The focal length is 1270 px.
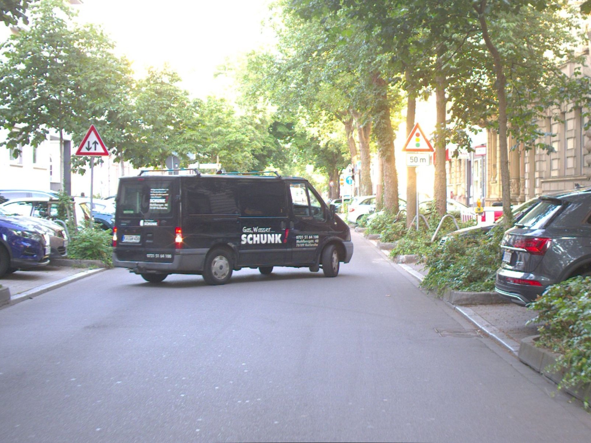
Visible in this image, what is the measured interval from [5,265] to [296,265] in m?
5.29

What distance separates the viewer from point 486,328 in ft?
51.1

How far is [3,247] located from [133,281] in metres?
2.53

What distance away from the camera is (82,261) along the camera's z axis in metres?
27.8

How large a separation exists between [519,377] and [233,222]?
459 inches

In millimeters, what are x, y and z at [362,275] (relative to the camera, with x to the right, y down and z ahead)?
(1320, 1066, 24896)

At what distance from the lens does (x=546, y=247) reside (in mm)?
13570

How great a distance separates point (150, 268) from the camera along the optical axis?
73.7 feet

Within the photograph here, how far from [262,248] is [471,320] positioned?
7.03 metres

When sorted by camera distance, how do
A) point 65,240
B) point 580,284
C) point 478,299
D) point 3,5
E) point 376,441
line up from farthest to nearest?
point 65,240, point 478,299, point 3,5, point 580,284, point 376,441

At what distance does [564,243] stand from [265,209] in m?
10.1

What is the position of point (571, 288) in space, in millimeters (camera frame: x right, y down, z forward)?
(2496, 599, 11415)

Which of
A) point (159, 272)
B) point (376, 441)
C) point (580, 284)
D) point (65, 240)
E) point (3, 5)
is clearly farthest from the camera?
point (65, 240)

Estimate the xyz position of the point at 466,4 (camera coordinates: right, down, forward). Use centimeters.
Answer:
(272, -342, 2010)

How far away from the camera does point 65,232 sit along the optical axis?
26210mm

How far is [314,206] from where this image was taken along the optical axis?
24.6m

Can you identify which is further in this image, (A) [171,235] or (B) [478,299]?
(A) [171,235]

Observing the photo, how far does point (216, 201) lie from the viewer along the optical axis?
2218 cm

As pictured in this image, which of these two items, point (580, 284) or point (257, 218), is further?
point (257, 218)

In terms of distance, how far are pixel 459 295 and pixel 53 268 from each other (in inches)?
436

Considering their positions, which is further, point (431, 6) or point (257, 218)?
point (257, 218)

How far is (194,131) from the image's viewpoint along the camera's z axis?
52149mm

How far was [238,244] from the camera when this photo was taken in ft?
74.3
